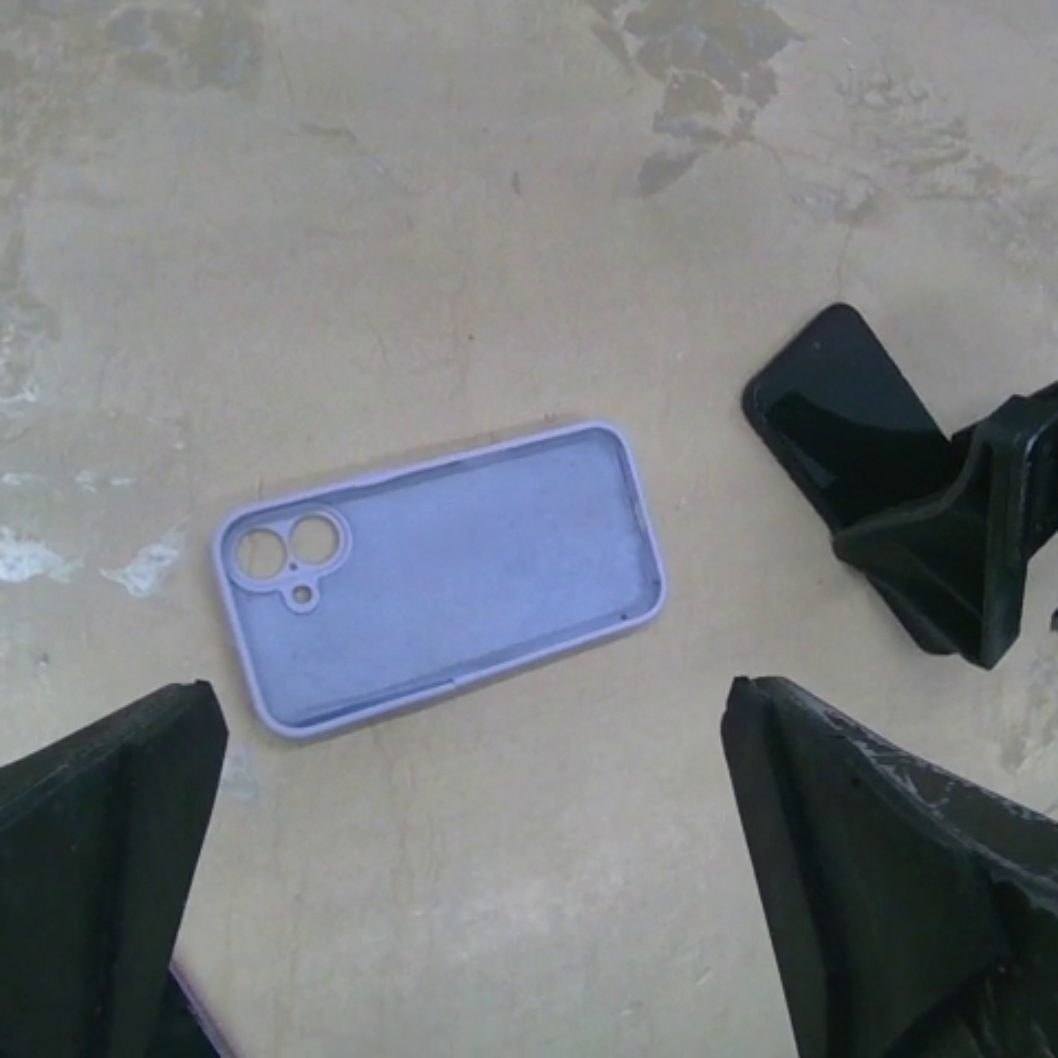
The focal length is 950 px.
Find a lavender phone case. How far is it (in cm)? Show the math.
Position in the image: (490, 567)
Edge pixels: (234, 634), (649, 521)
Span in pixels = √((649 - 234)² + (634 - 521)²) = 430 px
True span ≈ 15.2 cm
Distance from the camera = focal length · true span / span in pixels = 950 · 15.2 / 430 = 33.6 cm
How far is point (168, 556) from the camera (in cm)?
29.6
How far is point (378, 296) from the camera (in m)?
0.330
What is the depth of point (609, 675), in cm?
34.6
